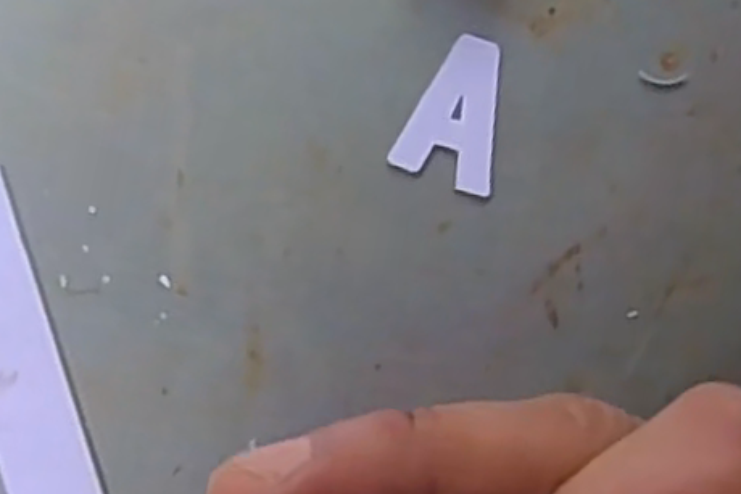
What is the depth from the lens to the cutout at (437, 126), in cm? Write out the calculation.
Edge pixels: (468, 34), (415, 175)
True size across the line of sight ≈ 8.2 cm
Size in pixels = √((468 − 415)² + (175 − 34)²) = 151 px
Focal length ≈ 1060 px
Distance = focal length × true size ÷ size in pixels = 1060 × 8.2 ÷ 151 = 57.6 cm
